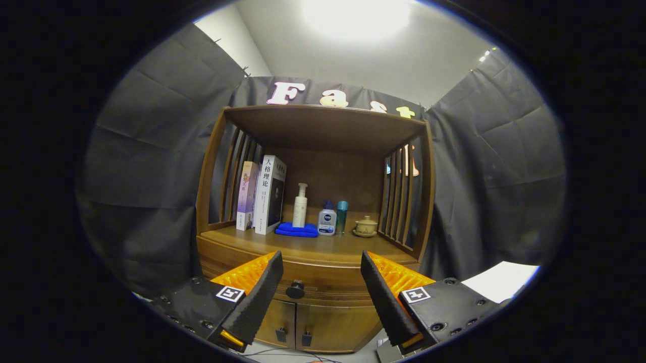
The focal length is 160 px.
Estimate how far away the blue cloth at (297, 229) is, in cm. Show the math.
Real size ~ 13.1 cm
Edge pixels: (276, 228), (317, 231)
Size in the image = sqrt((317 - 276)**2 + (231 - 228)**2) = 41 px
Distance from the camera = focal length * real size / size in the image = 160 * 13.1 / 41 = 51.1 cm
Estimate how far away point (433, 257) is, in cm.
81.0
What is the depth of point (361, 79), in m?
2.073
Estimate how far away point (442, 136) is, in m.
1.120
